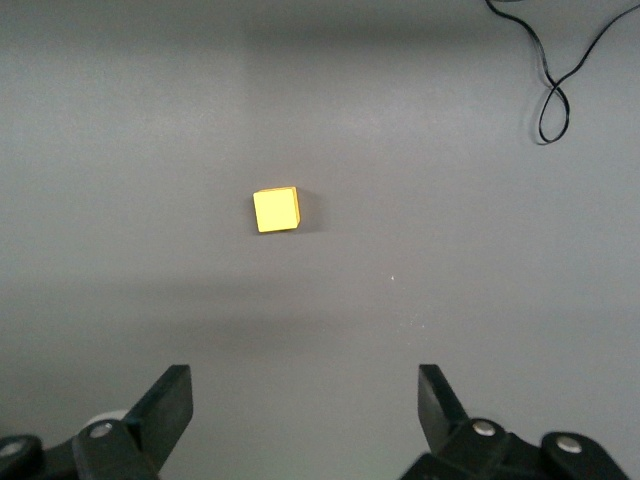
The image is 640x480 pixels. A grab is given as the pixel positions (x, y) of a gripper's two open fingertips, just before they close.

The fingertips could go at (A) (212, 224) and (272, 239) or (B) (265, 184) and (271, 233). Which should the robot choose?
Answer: B

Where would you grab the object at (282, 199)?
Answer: [[252, 211], [305, 204]]

